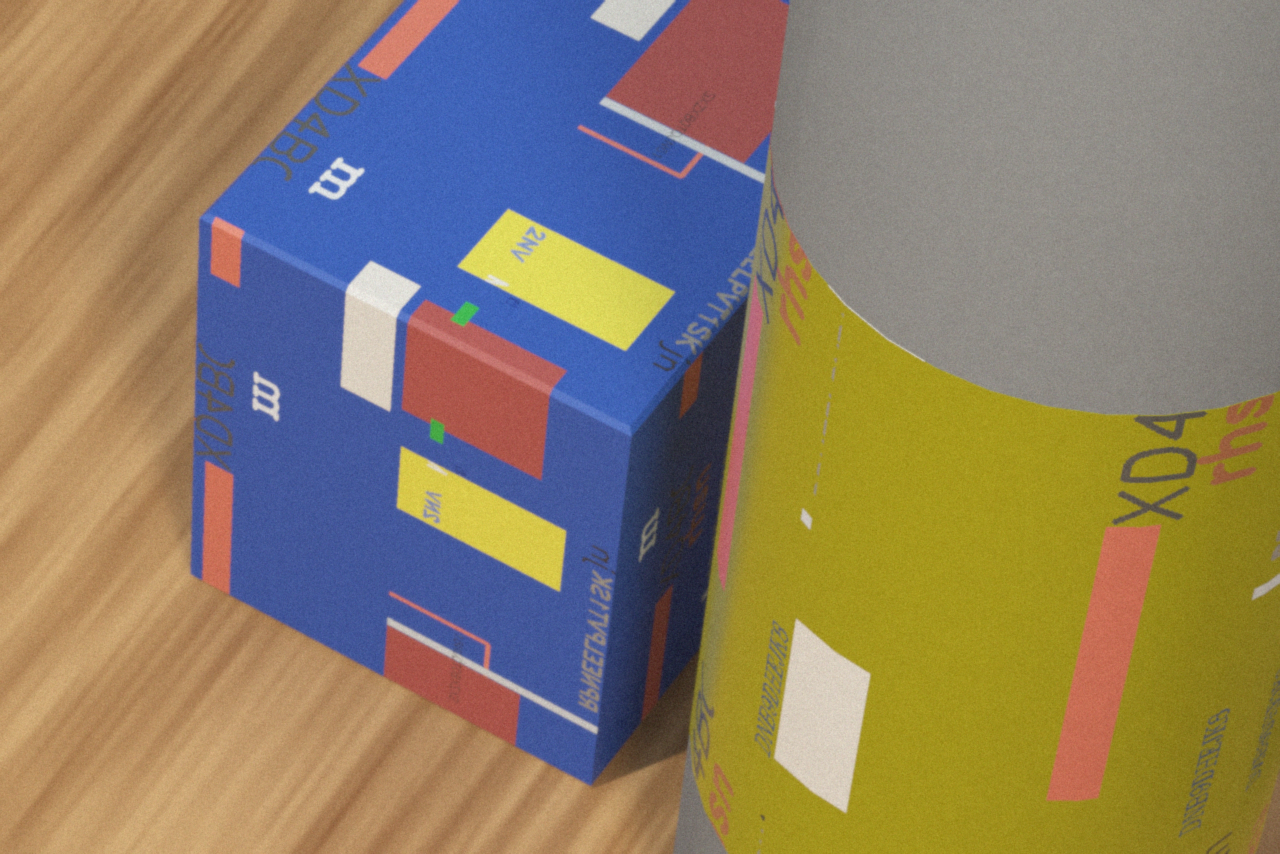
How much distance lies between the spot at [859, 340] and the box near [492, 354], point to point? Tell me briefly.
=> Estimated: 100 mm.
Kindly provide the distance between the spot at [649, 366] and the spot at [1274, 809]. Answer in a sentence.
=> They're about 120 mm apart.
Distance of the spot at [457, 360] relative to the spot at [387, 72]? Answer in a sentence.
=> My estimate is 50 mm.
Is the distance from the camera to the spot at [859, 340] greater than the distance to the spot at [387, 72]? True or false?
=> false
